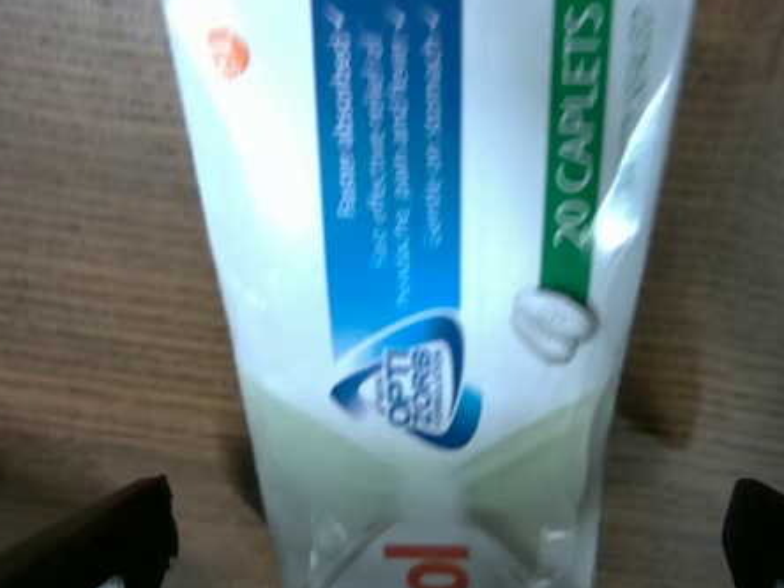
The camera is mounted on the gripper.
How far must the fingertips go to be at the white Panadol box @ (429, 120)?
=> 0.064 m
